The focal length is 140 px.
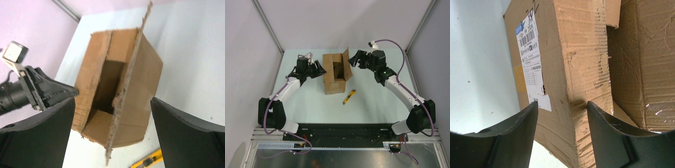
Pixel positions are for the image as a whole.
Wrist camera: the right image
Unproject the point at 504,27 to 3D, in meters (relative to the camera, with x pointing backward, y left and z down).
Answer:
(-0.258, 0.111, -0.110)

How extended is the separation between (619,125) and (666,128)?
16.7cm

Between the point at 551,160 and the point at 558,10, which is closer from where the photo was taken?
the point at 558,10

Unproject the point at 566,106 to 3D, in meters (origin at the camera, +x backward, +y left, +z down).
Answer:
(-0.131, -0.002, 0.021)

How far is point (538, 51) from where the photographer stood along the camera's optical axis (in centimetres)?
15.4

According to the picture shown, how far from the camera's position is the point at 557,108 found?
14.5 centimetres

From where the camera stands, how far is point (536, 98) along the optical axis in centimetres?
18.8

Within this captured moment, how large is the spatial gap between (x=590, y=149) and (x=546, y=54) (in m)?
0.11

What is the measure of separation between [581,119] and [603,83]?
53mm

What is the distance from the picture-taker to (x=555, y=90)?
0.14 meters

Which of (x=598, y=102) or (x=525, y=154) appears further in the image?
(x=598, y=102)

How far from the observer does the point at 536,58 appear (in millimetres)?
162

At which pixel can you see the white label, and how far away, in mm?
[530,59], 176 mm

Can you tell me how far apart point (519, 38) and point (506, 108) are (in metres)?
0.14

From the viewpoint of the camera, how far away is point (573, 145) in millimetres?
135

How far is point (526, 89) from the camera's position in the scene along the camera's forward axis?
8.45 inches

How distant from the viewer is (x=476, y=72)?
0.24m

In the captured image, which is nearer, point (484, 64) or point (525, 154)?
point (525, 154)
